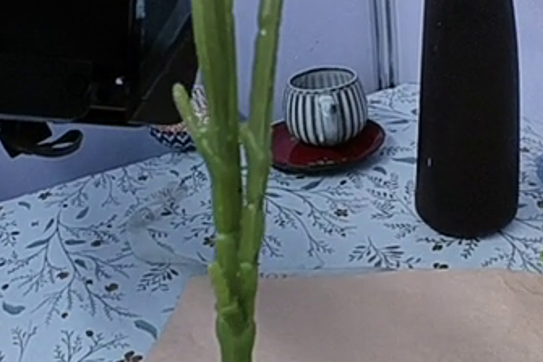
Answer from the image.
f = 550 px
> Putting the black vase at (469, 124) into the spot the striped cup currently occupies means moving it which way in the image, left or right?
Left
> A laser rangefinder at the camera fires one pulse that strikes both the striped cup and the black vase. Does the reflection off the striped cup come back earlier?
No
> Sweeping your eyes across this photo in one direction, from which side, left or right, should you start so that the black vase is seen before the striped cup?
Right
